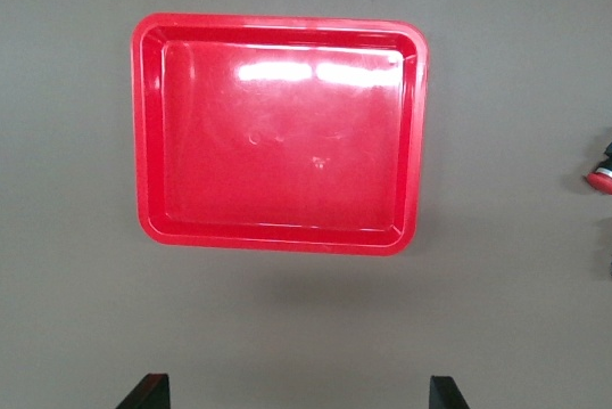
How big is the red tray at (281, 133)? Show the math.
Real size ≈ 33.0 cm
Edge pixels: (134, 126), (422, 140)
Size in pixels = √((422 - 134)² + (140 - 126)²) = 288 px
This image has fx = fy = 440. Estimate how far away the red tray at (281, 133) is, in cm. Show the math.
Depth = focal length · real size / size in pixels = 440 · 33.0 / 288 = 50.4 cm
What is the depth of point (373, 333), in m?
0.58
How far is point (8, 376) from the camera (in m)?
0.61
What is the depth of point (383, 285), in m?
0.56
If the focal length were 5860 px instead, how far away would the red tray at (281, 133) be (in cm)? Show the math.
Depth = focal length · real size / size in pixels = 5860 · 33.0 / 288 = 671.5 cm
